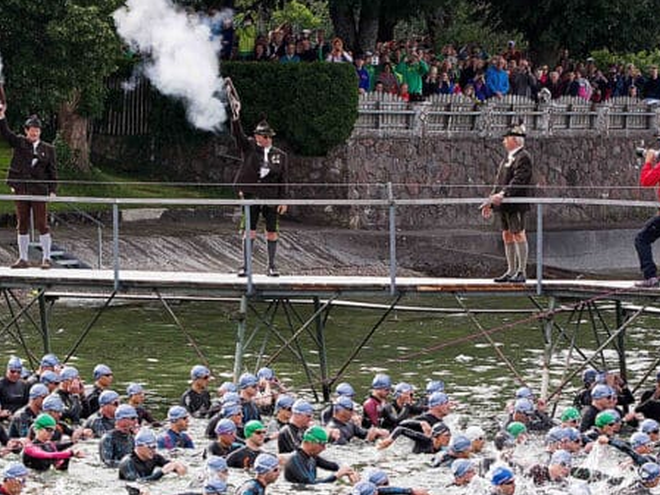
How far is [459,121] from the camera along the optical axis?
191ft

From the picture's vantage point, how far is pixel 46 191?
114 feet

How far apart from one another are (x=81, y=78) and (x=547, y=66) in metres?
21.3

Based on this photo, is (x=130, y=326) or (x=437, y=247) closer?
(x=130, y=326)

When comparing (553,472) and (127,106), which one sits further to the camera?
(127,106)

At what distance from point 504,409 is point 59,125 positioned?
77.6ft

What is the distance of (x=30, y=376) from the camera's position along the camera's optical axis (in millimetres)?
32945

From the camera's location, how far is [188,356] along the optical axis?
131ft

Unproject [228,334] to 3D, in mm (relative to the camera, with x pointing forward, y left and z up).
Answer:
(42674, 2085, -1784)

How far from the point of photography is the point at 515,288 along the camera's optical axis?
31.2 m

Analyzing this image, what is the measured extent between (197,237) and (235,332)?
747 centimetres

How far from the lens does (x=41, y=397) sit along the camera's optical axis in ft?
98.7

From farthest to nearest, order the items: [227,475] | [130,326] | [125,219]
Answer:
1. [125,219]
2. [130,326]
3. [227,475]

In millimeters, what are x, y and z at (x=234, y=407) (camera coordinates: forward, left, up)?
(29686, 1367, -2293)

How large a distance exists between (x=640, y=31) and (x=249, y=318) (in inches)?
909

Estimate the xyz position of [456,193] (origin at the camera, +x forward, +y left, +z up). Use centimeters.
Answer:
(5900, -360, 155)

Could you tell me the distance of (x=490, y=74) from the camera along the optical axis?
58.5 meters

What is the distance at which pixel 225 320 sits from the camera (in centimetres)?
4455

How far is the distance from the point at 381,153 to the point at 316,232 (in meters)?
4.87

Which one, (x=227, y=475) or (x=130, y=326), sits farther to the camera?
(x=130, y=326)

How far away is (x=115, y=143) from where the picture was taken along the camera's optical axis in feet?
195

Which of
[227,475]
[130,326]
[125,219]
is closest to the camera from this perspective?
[227,475]

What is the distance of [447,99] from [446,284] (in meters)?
26.6
